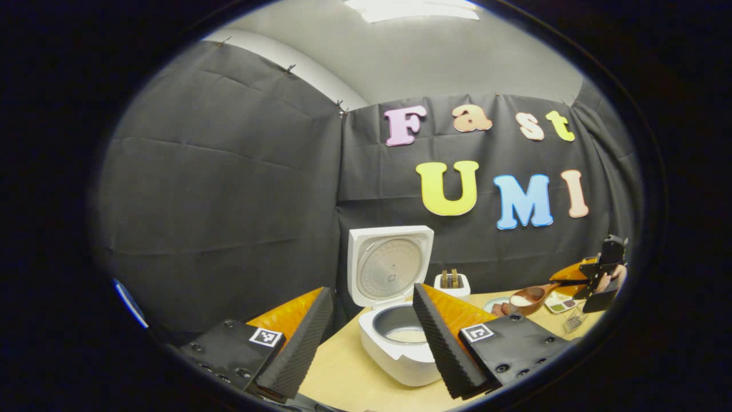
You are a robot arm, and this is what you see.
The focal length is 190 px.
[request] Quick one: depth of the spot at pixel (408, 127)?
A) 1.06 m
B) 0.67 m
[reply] A
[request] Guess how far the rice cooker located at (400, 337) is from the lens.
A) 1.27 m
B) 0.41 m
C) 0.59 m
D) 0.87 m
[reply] B
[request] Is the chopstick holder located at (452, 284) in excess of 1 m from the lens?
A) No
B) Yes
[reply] A
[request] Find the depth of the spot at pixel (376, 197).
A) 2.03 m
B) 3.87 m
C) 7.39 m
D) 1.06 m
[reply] D
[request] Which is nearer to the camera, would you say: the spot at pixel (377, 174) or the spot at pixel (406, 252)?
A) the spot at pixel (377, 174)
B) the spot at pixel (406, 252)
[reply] B
